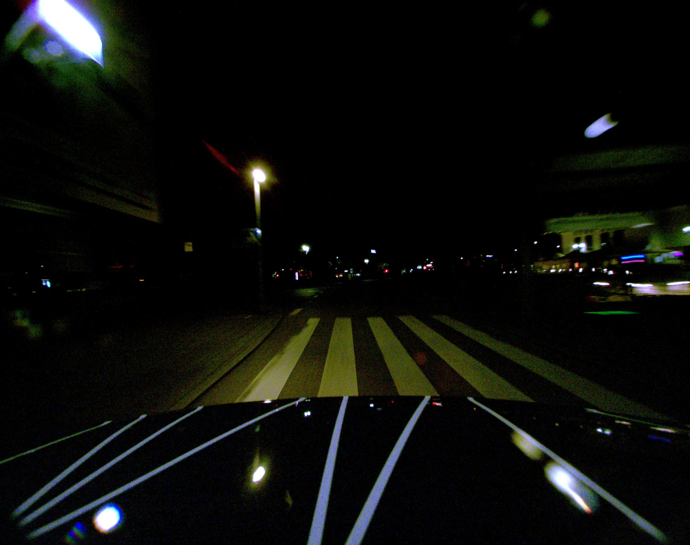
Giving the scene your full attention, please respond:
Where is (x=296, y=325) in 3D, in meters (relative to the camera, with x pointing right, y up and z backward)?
(-1.57, -1.58, -7.66)

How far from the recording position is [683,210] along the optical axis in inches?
1001

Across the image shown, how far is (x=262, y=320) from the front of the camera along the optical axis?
27.7 feet

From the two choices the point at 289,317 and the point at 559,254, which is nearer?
the point at 289,317

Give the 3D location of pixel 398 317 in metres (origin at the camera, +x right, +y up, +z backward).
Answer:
(1.70, -1.38, -7.92)

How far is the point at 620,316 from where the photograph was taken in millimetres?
6119

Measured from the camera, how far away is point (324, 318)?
8489 millimetres

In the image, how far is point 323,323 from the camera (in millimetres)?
7731

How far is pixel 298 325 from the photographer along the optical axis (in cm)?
770

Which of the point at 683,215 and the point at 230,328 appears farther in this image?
the point at 683,215

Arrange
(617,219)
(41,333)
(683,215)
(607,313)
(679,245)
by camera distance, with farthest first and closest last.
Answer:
(679,245), (683,215), (617,219), (607,313), (41,333)

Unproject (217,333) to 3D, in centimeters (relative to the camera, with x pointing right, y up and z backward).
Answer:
(-364, -163, -686)

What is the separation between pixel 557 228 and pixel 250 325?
10.2 metres

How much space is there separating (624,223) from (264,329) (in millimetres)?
11523

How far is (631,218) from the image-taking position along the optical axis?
755cm

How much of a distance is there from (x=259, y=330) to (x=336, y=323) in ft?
7.58

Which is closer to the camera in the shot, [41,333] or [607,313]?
[41,333]

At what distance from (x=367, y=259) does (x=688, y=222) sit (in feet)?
152

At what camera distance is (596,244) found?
3385 cm

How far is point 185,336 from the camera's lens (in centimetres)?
652

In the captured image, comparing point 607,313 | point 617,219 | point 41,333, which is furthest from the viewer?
point 617,219

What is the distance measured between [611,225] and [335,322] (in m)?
9.19

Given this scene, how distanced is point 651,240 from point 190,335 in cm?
4456
